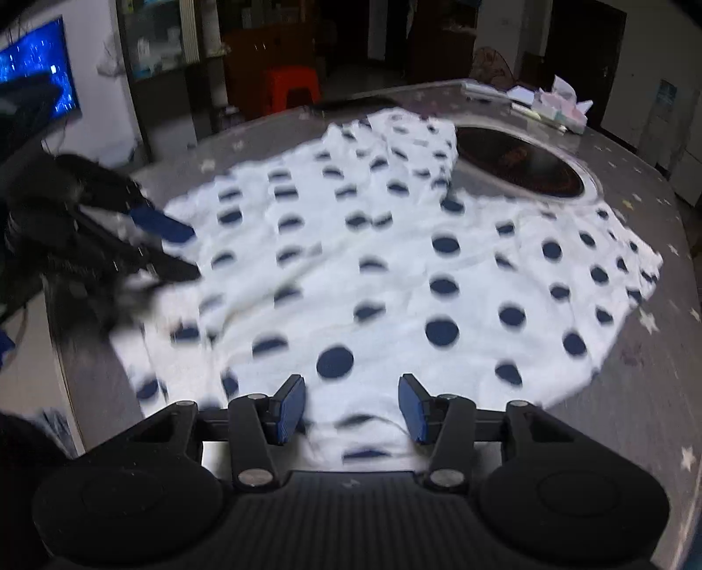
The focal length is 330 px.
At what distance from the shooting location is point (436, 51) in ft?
9.212

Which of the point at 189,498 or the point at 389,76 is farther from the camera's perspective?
the point at 389,76

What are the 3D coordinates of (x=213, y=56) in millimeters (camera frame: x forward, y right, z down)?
(1246, -721, -1309)

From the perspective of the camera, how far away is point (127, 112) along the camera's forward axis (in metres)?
1.284

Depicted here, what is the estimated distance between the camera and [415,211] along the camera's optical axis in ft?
0.896

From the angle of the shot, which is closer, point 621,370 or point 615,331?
point 621,370

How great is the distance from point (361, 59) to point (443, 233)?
519.8 cm

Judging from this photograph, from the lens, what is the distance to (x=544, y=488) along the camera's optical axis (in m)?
0.048

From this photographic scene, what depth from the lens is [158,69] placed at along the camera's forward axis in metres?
1.141

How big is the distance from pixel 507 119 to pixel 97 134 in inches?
78.32

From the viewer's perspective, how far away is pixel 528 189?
34.5cm

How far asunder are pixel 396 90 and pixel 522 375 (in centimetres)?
69.4

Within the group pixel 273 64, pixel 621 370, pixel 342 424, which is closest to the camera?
pixel 342 424

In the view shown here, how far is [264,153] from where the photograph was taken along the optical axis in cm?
37.2

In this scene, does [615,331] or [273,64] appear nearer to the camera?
[615,331]

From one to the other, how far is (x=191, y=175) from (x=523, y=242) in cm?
37.2

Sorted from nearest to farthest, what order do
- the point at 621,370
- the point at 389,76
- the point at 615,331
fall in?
the point at 621,370 < the point at 615,331 < the point at 389,76

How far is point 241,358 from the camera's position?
178 mm

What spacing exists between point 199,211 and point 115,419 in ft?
0.648

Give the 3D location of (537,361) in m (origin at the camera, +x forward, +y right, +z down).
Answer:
(0.182, 0.120, 0.037)

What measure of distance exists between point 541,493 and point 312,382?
13.7cm

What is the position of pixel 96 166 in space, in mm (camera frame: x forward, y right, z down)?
(187, -204, -110)

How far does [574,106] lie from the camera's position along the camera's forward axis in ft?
1.779
